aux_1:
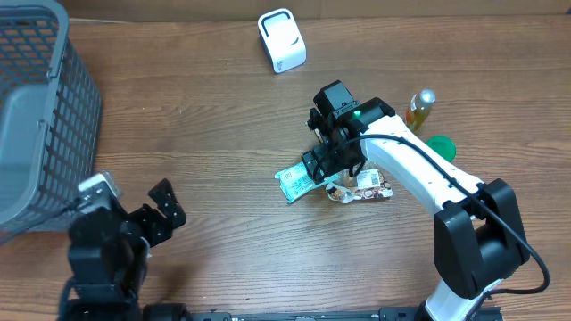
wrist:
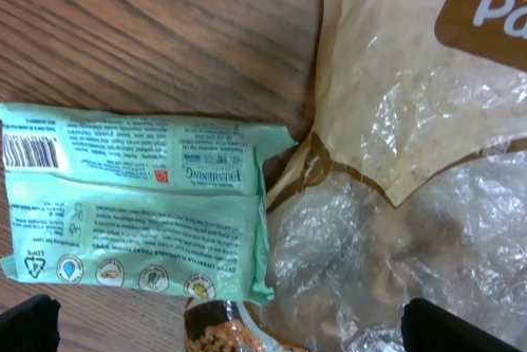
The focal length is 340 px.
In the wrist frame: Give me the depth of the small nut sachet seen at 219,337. Around 16.3 cm.
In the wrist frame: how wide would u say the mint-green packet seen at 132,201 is Around 6.8 cm.
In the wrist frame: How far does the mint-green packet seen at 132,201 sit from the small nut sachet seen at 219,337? Around 7.9 cm.
